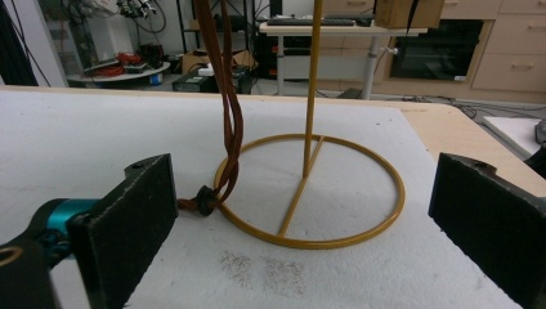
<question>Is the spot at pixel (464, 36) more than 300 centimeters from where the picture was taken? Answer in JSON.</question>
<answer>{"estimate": false}</answer>
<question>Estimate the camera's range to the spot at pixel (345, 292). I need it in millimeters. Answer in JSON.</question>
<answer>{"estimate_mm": 153}</answer>
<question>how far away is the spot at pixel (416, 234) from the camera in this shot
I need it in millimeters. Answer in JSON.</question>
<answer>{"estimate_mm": 189}</answer>
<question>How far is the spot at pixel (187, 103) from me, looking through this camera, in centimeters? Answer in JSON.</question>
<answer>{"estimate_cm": 41.8}</answer>
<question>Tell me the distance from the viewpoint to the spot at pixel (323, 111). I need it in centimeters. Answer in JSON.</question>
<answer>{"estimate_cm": 38.7}</answer>
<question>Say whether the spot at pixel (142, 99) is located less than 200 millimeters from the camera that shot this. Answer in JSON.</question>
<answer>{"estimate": false}</answer>
